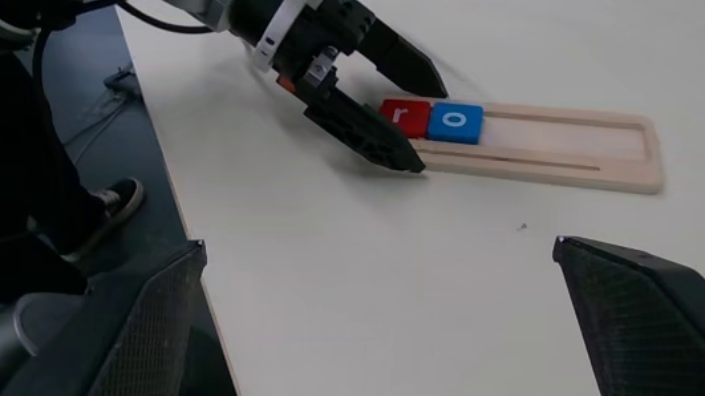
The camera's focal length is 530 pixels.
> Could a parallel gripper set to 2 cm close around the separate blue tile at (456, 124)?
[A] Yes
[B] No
[B] No
